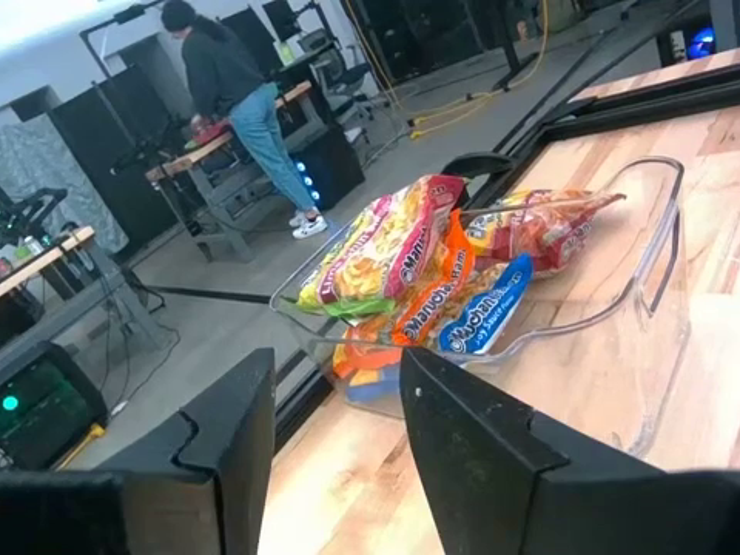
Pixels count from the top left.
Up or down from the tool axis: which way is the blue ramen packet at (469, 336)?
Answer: Go down.
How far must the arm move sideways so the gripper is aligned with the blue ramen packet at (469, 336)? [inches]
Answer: It comes to 4 inches right.
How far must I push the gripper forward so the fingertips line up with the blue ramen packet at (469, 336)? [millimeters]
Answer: The blue ramen packet at (469, 336): 215 millimeters.
